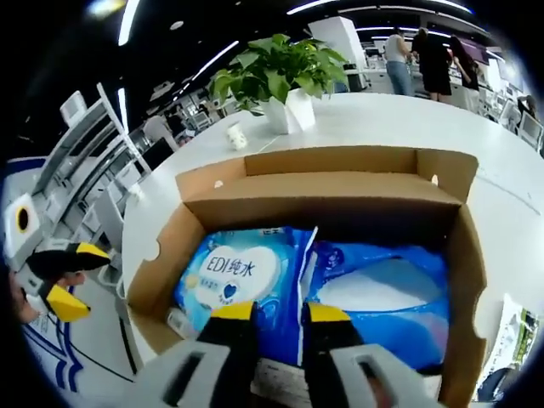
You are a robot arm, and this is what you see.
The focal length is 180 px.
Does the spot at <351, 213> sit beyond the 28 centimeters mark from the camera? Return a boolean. false
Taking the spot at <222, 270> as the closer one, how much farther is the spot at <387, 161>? 6.8 centimeters, approximately.
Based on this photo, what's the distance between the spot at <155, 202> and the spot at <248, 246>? ~63.9 centimeters
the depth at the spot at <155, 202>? Approximately 59.6 centimeters.
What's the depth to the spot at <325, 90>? The camera is 39.3 centimeters from the spot at <325, 90>.
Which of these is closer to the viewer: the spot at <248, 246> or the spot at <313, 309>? The spot at <313, 309> is closer to the camera.
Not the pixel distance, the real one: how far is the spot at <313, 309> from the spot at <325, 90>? It's about 51.8 centimeters.
